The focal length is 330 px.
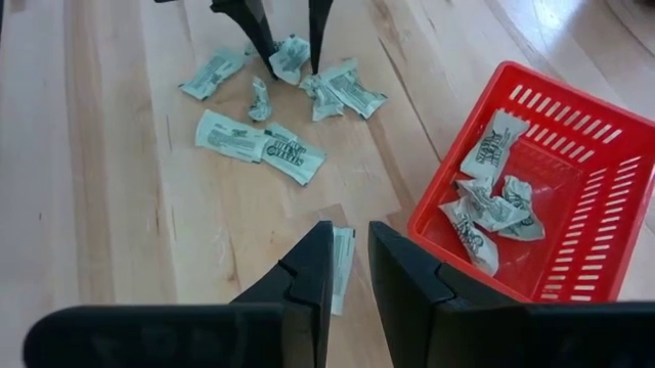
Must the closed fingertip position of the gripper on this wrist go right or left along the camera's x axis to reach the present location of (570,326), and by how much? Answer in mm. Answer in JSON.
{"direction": "right", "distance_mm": 16}

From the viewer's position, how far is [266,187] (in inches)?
10.49

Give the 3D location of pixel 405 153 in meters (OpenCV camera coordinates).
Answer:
(0.065, -0.024, 0.273)

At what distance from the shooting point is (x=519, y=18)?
32.4cm

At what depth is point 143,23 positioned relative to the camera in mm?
339

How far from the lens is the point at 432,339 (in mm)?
64

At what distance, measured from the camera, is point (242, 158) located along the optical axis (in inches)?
10.84

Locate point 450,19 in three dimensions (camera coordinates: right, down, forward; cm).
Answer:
(12.2, -16.1, 32.7)

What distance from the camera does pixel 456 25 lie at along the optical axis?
0.323 metres

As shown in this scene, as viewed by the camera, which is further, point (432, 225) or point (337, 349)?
point (432, 225)

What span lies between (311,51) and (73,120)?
222 mm

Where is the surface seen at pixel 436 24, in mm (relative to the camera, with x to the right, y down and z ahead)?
(107, -156, 325)

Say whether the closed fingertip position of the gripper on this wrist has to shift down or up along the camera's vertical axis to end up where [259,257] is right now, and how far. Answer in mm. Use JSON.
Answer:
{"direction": "down", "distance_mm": 36}

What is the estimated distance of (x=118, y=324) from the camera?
0.114 ft

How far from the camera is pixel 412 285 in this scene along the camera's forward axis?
7.2 centimetres

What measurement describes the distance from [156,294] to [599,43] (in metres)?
0.439

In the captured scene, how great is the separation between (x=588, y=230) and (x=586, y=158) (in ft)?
0.213

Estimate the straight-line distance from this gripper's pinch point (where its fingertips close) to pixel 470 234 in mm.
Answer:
155

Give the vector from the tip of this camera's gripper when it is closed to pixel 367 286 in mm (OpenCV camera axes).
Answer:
(18, 55, 126)

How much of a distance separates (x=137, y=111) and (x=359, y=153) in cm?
20.2

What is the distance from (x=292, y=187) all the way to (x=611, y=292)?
0.683ft

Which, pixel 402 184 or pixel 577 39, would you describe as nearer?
pixel 402 184

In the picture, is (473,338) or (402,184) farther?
(402,184)

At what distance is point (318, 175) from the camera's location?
269 millimetres

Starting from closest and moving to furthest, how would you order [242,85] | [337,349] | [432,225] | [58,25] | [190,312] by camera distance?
[190,312]
[337,349]
[432,225]
[242,85]
[58,25]

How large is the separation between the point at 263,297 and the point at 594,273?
0.218 m

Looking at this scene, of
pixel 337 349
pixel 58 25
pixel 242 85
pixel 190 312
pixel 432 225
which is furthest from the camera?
pixel 58 25
